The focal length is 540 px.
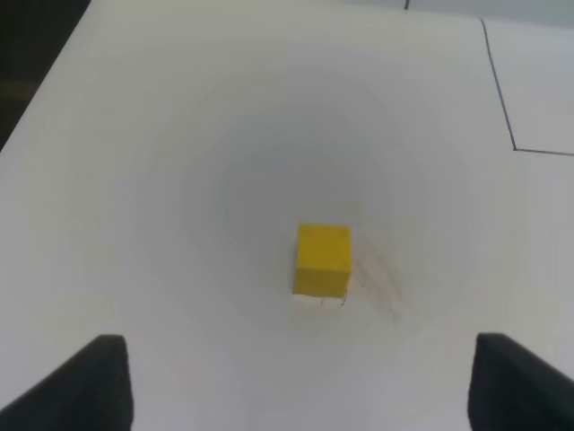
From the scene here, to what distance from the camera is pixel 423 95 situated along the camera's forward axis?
0.546 m

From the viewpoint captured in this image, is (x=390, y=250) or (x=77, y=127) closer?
(x=390, y=250)

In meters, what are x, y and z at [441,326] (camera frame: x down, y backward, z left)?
(0.083, -0.399, -0.113)

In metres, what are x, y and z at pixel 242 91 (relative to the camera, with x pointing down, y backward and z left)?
(-0.121, -0.547, 0.043)

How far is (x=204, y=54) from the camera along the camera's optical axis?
0.580m

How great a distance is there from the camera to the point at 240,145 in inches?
19.77

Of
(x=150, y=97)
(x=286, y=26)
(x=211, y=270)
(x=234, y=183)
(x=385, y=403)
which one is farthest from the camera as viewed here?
(x=286, y=26)

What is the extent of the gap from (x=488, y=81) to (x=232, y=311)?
1.170 feet

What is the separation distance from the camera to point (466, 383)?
373mm

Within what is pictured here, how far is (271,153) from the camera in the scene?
0.497 metres

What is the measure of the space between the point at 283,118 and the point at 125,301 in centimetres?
22.9

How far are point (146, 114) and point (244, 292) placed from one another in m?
0.215

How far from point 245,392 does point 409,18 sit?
0.458 meters

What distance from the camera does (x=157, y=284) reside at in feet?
1.357

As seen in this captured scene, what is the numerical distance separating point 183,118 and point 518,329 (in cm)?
34.2

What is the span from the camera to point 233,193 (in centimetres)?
46.8

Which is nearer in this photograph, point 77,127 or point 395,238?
point 395,238

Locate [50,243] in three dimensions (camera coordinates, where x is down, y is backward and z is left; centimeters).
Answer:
(2.5, -43.3, 18.5)

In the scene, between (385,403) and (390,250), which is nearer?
(385,403)

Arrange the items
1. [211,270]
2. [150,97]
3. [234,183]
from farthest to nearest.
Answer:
1. [150,97]
2. [234,183]
3. [211,270]

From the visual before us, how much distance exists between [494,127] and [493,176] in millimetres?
63

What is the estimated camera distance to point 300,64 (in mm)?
574

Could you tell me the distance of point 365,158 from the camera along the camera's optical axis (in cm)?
49.4
